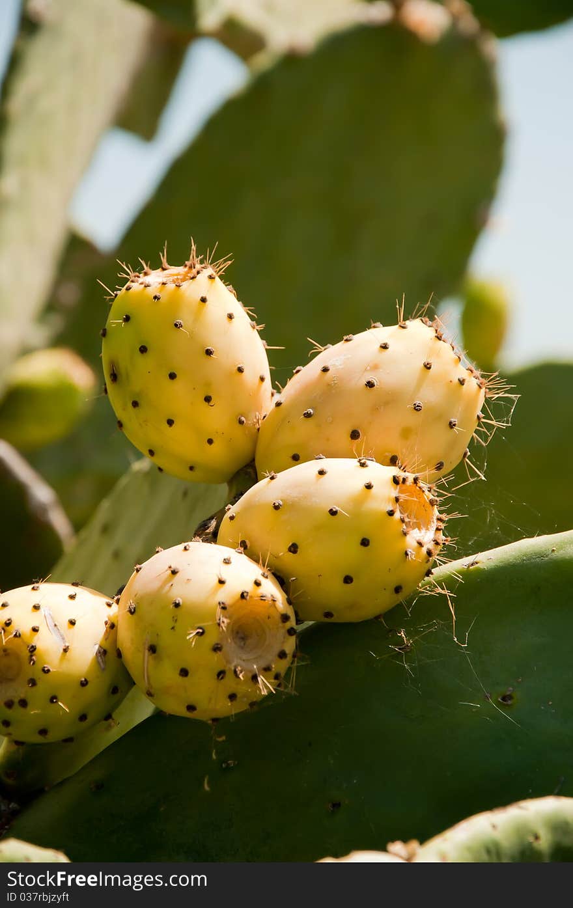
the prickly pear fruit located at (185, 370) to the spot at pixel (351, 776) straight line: 13.3 centimetres
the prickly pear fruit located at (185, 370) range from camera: 47.7 centimetres
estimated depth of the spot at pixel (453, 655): 47.5 centimetres
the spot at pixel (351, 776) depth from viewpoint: 46.0 centimetres
